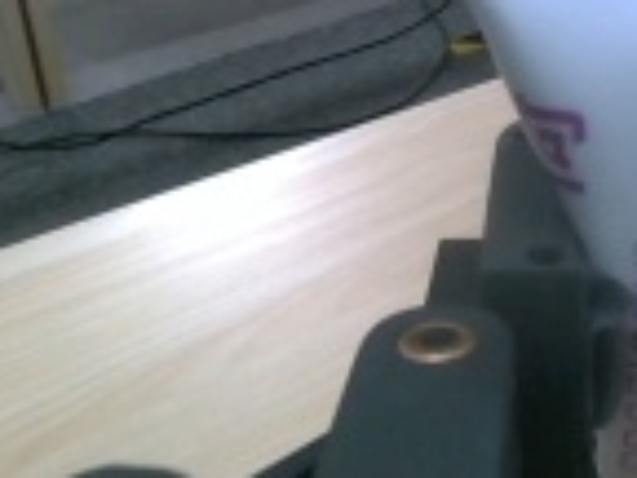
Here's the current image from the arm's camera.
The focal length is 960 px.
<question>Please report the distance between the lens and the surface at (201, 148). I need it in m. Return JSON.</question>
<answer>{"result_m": 1.599}</answer>
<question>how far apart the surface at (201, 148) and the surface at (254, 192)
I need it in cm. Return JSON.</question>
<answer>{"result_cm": 112.0}</answer>
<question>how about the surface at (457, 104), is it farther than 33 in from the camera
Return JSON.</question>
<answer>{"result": false}</answer>
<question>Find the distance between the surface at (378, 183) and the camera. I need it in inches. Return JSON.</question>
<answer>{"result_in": 19.6}</answer>
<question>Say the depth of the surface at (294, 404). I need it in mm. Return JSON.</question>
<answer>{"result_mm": 402}</answer>
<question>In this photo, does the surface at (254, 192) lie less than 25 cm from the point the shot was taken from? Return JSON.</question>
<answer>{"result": false}</answer>
